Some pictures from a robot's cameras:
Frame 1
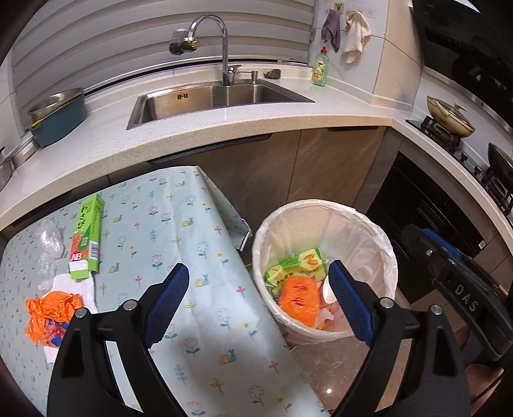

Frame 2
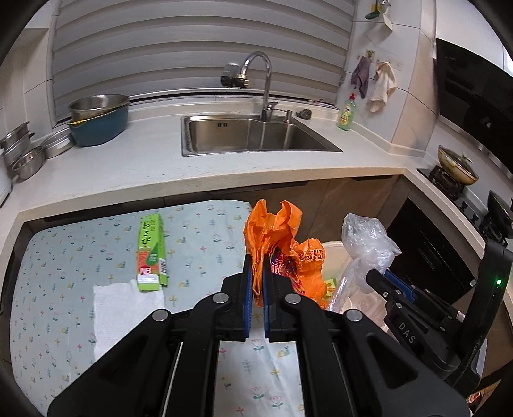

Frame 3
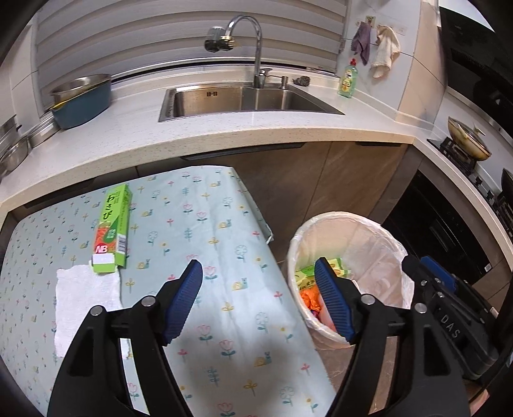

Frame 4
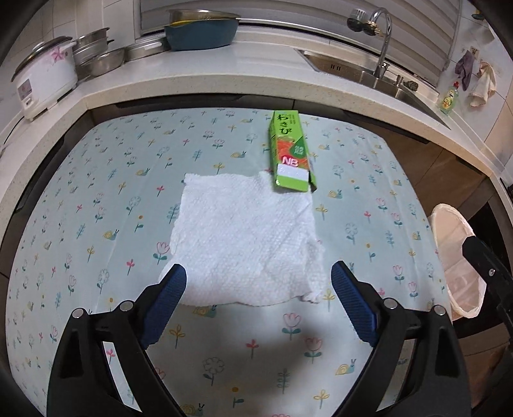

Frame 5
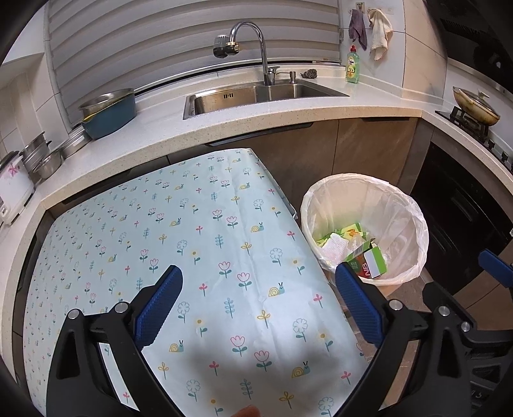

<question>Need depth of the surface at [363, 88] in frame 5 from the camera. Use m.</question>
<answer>Estimated at 0.720 meters.</answer>
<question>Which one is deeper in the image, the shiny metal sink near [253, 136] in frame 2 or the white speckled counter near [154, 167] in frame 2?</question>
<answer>That's the shiny metal sink.</answer>
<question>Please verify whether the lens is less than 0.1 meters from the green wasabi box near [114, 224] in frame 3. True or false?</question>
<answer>false</answer>
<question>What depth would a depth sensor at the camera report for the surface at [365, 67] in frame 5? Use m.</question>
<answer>0.768 meters or so.</answer>
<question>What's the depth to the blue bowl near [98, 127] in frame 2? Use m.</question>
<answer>Depth: 0.479 meters.</answer>
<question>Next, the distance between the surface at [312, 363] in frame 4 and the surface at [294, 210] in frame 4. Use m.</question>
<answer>Best guess: 0.155 meters.</answer>
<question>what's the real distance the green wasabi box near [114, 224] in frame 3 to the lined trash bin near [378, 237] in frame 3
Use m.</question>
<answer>My estimate is 0.481 meters.</answer>
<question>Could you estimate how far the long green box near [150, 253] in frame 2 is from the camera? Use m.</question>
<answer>Close to 0.308 meters.</answer>
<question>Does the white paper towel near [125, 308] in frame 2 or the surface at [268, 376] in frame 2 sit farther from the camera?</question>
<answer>The white paper towel near [125, 308] in frame 2 is more distant.</answer>
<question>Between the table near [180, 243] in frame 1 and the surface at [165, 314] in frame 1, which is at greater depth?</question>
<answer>My answer is the table near [180, 243] in frame 1.</answer>
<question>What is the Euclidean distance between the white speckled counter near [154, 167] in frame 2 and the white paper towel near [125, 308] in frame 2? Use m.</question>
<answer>0.336 meters</answer>
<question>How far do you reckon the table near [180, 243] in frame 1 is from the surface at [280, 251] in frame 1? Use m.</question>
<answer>My estimate is 0.229 meters.</answer>
